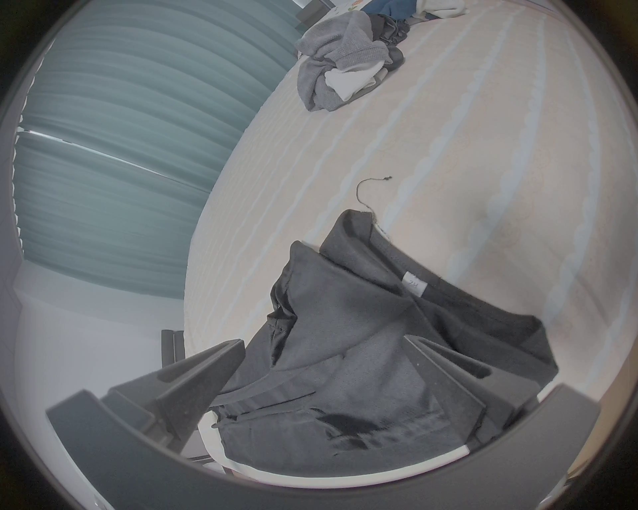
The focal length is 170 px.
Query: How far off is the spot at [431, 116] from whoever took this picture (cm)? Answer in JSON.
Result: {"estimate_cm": 14.0}
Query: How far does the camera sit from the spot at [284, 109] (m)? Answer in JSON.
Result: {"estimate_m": 0.472}
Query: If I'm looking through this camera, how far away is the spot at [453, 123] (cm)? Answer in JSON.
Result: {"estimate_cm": 12.3}
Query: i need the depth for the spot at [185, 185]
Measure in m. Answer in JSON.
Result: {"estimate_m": 1.178}
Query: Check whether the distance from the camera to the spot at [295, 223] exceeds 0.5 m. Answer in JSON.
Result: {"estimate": false}
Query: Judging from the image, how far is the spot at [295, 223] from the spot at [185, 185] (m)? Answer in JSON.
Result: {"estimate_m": 1.535}
